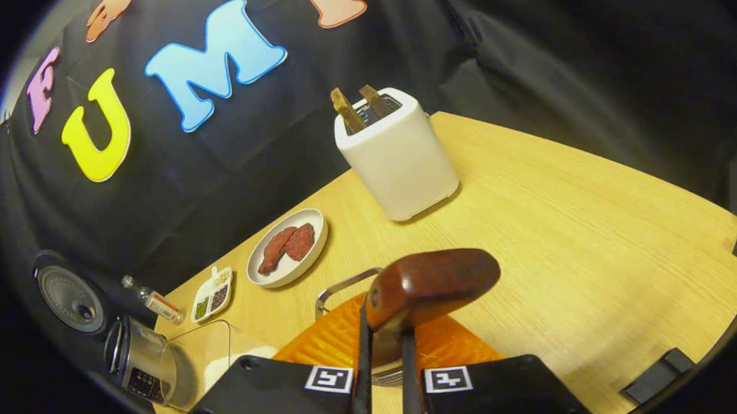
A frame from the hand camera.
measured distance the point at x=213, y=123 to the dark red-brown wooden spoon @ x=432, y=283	76.8 cm.
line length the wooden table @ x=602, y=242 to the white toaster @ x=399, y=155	25.3 cm.
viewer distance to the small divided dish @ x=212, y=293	52.7 cm.
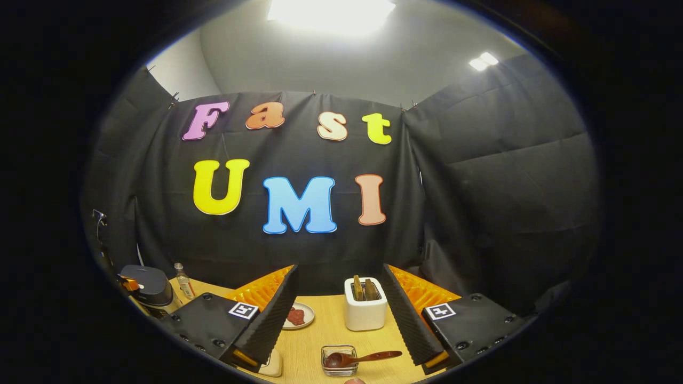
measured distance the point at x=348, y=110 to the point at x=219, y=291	149.6 cm.
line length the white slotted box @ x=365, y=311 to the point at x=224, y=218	78.8 cm.
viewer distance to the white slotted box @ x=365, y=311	37.4 cm.
